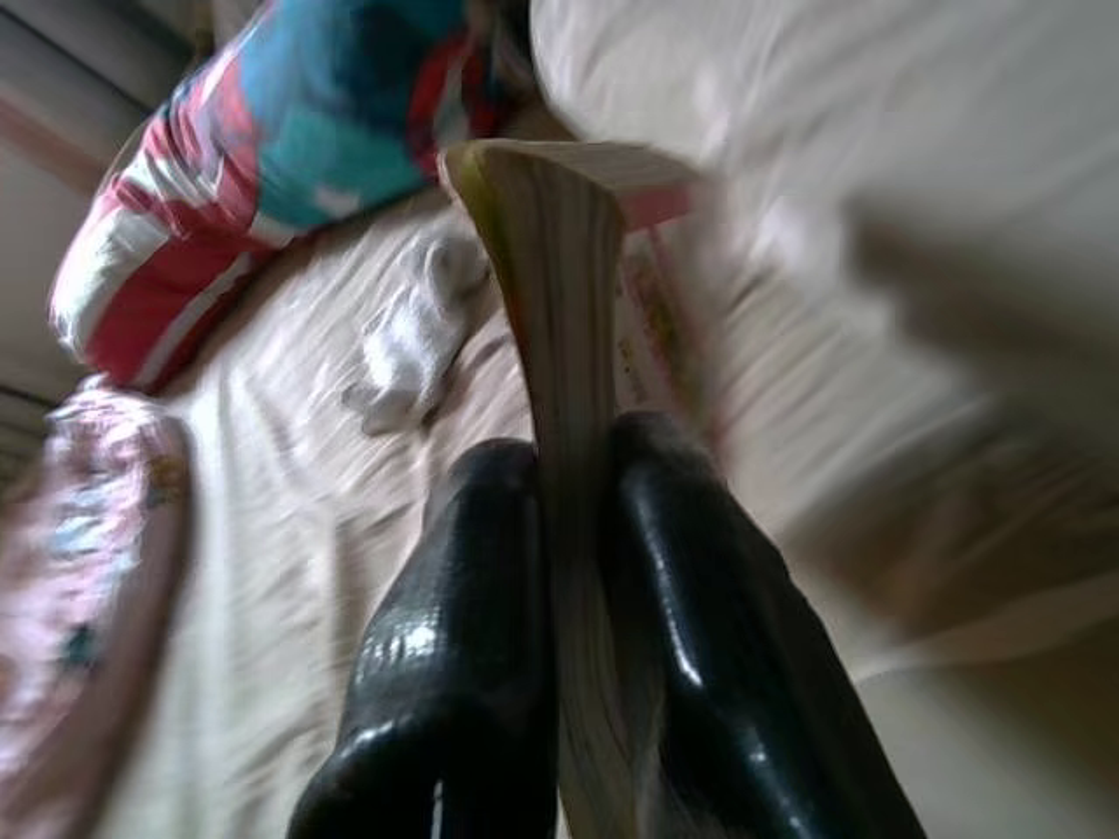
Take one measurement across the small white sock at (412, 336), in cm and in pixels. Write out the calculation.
True size ≈ 17.9 cm
Edges: (374, 434), (454, 233)
Apparent size = √((454 − 374)² + (434 − 233)²) = 216 px
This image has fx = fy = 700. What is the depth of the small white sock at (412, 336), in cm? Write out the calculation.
Depth = focal length × true size / apparent size = 700 × 17.9 / 216 = 58.0 cm
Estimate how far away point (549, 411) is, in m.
0.09
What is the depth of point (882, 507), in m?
0.27
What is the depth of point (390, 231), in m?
0.72
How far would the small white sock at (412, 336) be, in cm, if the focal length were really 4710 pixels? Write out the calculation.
Depth = focal length × true size / apparent size = 4710 × 17.9 / 216 = 390.3 cm
